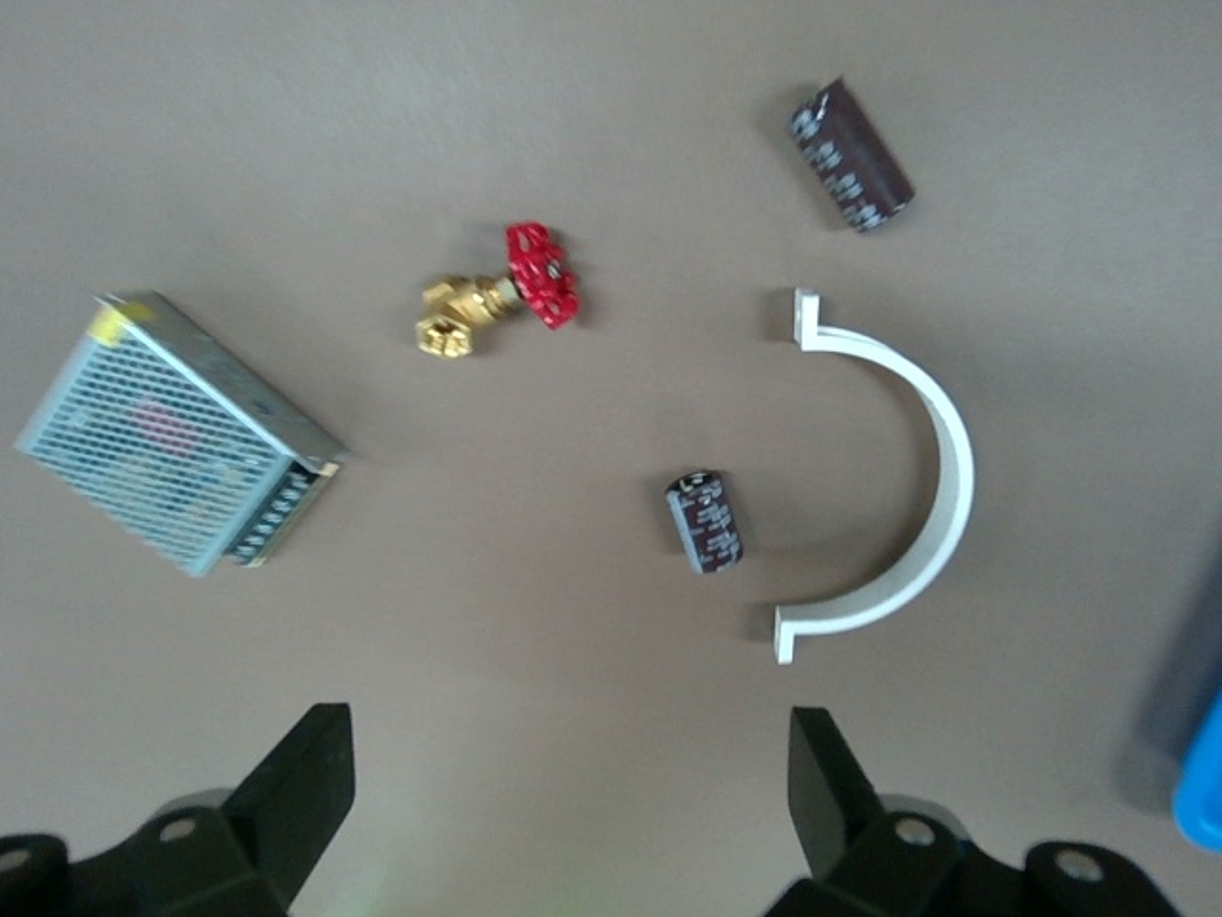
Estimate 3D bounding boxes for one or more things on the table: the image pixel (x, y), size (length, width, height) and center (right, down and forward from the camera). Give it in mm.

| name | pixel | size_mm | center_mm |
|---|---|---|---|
| brass valve | [535, 277] | [78, 46, 46] | [-57, -78, 353] |
| metal power supply | [151, 419] | [131, 112, 38] | [-225, -4, 394] |
| black cylindrical capacitor | [701, 511] | [48, 29, 28] | [50, 31, 392] |
| white curved handle | [944, 528] | [194, 94, 26] | [135, 12, 381] |

